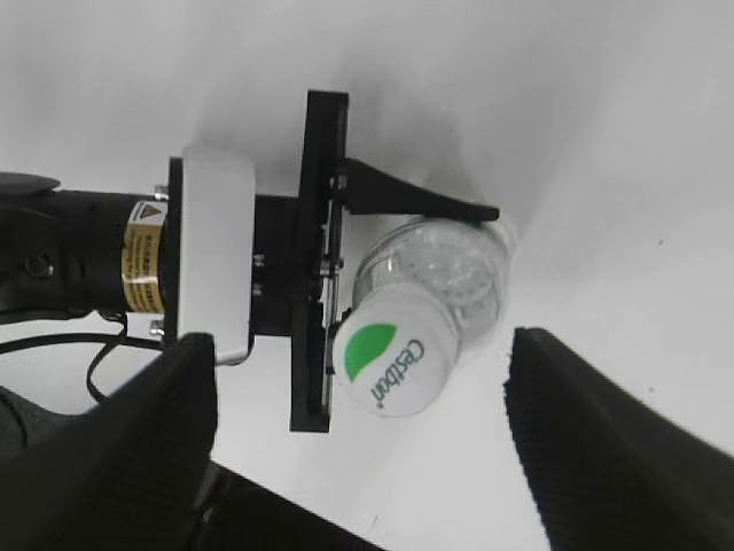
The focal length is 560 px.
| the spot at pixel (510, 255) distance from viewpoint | 315 mm |
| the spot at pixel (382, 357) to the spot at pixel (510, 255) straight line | 183 mm |
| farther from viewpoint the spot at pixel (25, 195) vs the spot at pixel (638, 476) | the spot at pixel (25, 195) |
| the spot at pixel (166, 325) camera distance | 183 mm |
